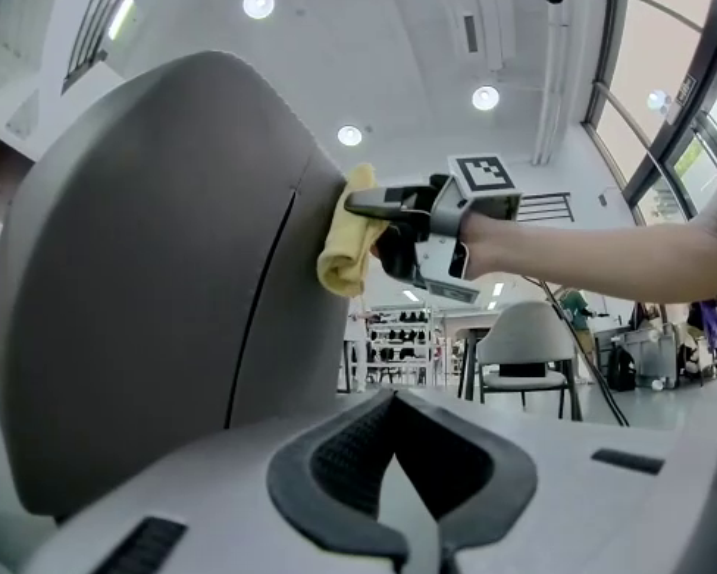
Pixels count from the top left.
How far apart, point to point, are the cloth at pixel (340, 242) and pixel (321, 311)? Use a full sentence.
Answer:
The Euclidean distance from the cloth at pixel (340, 242) to pixel (321, 311) measures 9.8 centimetres.
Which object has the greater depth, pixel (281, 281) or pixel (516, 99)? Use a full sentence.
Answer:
Between pixel (281, 281) and pixel (516, 99), the object deeper in the scene is pixel (516, 99).
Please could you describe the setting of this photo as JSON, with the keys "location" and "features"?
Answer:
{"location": "indoor room", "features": ["white ceiling with round lights", "large windows", "shelves in the background"]}
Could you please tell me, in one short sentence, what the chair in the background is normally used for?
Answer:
It is normally used for sitting on.
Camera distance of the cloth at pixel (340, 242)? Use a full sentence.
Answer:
The camera sees the cloth at pixel (340, 242) at a depth of 24.5 centimetres.
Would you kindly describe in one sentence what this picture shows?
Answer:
A hand wearing a gripper-like device with a black-and-white square marker presses a yellow cloth against a large grey object, in a bright room with a chair and shelves behind.
